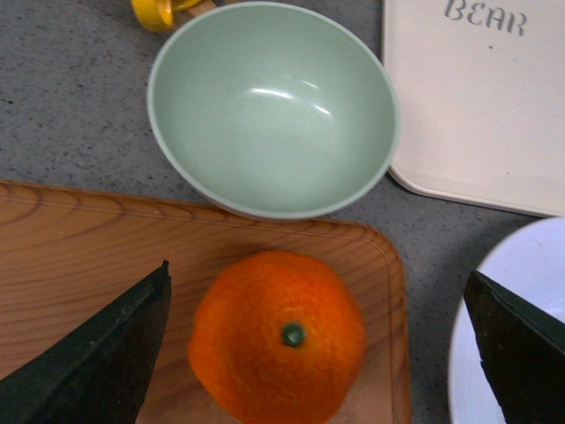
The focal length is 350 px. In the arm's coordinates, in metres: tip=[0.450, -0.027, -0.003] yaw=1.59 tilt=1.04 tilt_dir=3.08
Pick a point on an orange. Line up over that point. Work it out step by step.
Orange: pixel (277, 344)
Spot straight below the gripper: (297, 307)
Error right in the image ≈ -0.007 m
Error up in the image ≈ -0.013 m
Image right, in the arm's axes = (cos(yaw), sin(yaw)) = (cos(1.59), sin(1.59)) = (-0.019, 1.000)
Image up, in the arm's axes = (-sin(yaw), cos(yaw)) = (-1.000, -0.019)
Move = error right × image right + error up × image up = -0.007 × (-0.019, 1.000) + (-0.013) × (-1.000, -0.019) = (0.013, -0.007) m
Goal = tip + move = (0.450, -0.027) + (0.013, -0.007) = (0.463, -0.034) m
Distance to move = √(0.013² + (-0.007)²) = 0.015 m
Lined up to begin with (within 0.02 m)? 0.015 < 0.02, so yes
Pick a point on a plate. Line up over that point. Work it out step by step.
Plate: pixel (526, 262)
Spot straight below the gripper: (297, 307)
Error right in the image ≈ 0.151 m
Error up in the image ≈ 0.047 m
Image right, in the arm's axes = (cos(yaw), sin(yaw)) = (cos(1.59), sin(1.59)) = (-0.019, 1.000)
Image up, in the arm's axes = (-sin(yaw), cos(yaw)) = (-1.000, -0.019)
Move = error right × image right + error up × image up = 0.151 × (-0.019, 1.000) + 0.047 × (-1.000, -0.019) = (-0.050, 0.150) m
Goal = tip + move = (0.450, -0.027) + (-0.050, 0.150) = (0.400, 0.123) m
Distance to move = √((-0.050)² + 0.150²) = 0.158 m
Lined up to begin with (within 0.02 m)? 0.158 ≥ 0.02, so no
